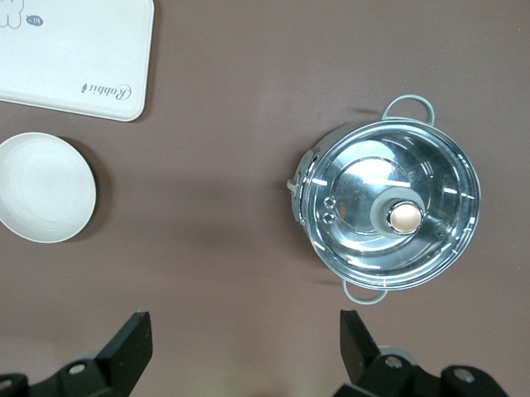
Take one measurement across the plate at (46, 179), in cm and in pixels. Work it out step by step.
True span ≈ 19.6 cm
Edge pixels: (48, 135), (48, 242)
Apparent span = 242 - 135 = 107 px
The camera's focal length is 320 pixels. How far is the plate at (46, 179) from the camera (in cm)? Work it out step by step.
Distance = focal length · true span / apparent span = 320 · 19.6 / 107 = 58.6 cm
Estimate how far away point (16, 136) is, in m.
0.548
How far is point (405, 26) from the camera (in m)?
0.519
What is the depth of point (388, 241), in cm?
53.4
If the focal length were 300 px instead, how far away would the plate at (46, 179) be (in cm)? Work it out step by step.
Distance = focal length · true span / apparent span = 300 · 19.6 / 107 = 55.0 cm
